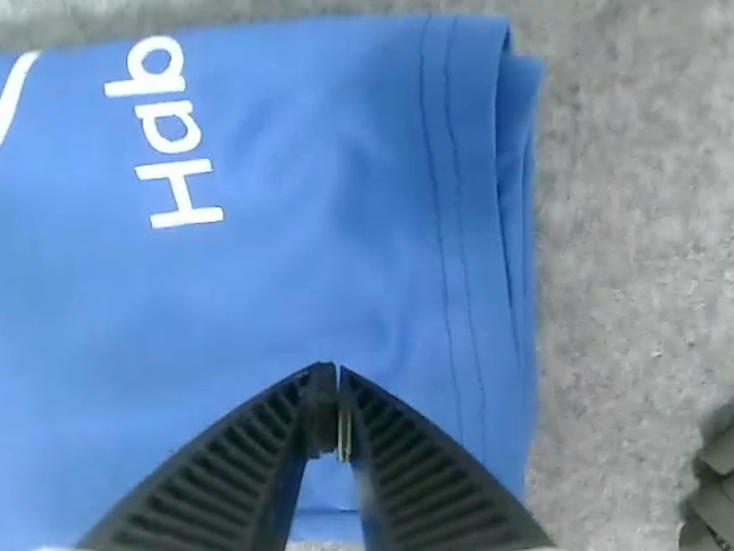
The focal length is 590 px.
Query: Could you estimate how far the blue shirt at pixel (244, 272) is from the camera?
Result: Around 0.171 metres
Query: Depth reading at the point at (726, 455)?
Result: Around 0.183 metres
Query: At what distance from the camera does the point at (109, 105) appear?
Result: Around 0.159 metres
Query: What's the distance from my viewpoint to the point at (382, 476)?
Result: Around 0.097 metres
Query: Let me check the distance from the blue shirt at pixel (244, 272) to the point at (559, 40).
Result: Around 0.107 metres
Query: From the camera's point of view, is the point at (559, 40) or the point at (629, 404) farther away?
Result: The point at (629, 404)
